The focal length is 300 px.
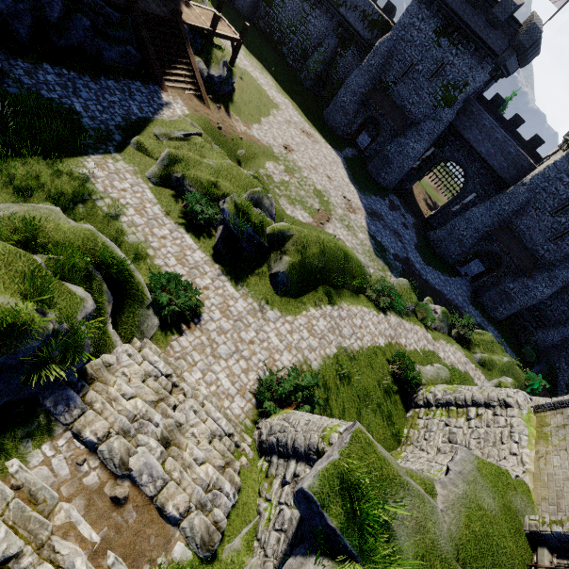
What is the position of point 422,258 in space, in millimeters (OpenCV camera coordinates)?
(14199, -2656, 30991)

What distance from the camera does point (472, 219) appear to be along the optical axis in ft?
103

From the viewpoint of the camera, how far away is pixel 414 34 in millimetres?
29081

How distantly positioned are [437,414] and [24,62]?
2396 centimetres

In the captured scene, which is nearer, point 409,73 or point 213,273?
point 213,273

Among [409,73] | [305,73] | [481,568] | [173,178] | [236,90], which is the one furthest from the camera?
[305,73]

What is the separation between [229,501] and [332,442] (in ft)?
9.21

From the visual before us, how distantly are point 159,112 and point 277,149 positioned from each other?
1120cm

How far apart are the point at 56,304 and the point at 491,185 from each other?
39590 mm

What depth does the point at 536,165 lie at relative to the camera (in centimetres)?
3224

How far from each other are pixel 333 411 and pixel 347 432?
15.8 feet

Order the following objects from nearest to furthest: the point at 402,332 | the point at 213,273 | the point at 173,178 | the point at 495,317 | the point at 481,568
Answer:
the point at 481,568 < the point at 213,273 < the point at 173,178 < the point at 402,332 < the point at 495,317

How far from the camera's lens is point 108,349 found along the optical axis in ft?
26.0

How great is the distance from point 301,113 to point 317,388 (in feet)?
102

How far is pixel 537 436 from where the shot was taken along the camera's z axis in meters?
10.0

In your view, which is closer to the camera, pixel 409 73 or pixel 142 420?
pixel 142 420

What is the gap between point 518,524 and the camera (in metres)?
7.56

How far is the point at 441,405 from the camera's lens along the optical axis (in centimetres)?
1318

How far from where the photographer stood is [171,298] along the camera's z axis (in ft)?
34.2

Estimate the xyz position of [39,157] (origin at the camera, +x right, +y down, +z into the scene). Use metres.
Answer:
(-9.44, -4.87, 11.62)

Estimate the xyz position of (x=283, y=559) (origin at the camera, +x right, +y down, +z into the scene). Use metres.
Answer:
(-0.03, 5.57, 6.12)

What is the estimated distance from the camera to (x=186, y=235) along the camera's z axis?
42.5 ft

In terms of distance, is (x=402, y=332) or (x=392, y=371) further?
(x=402, y=332)
